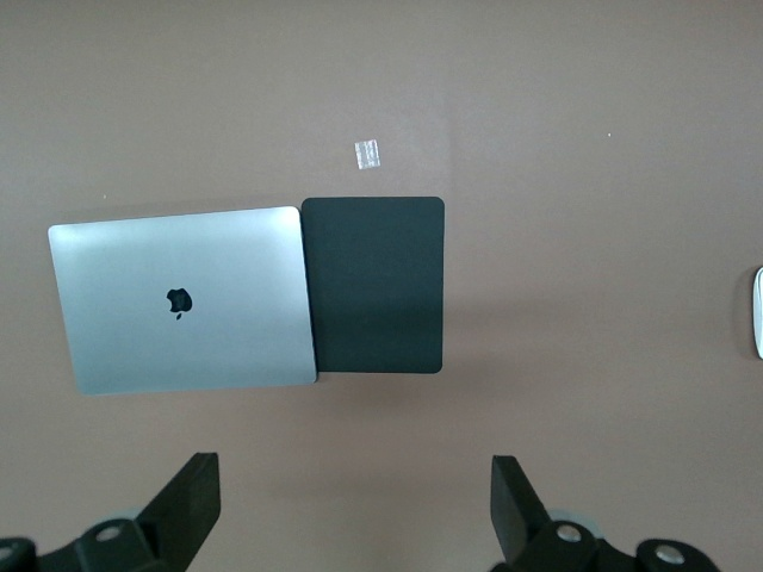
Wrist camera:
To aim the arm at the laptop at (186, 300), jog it 22 centimeters left and 2 centimeters up.
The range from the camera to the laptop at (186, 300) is 54 centimeters.
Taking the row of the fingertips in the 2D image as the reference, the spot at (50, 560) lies below it.
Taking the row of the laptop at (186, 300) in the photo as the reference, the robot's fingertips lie below it.
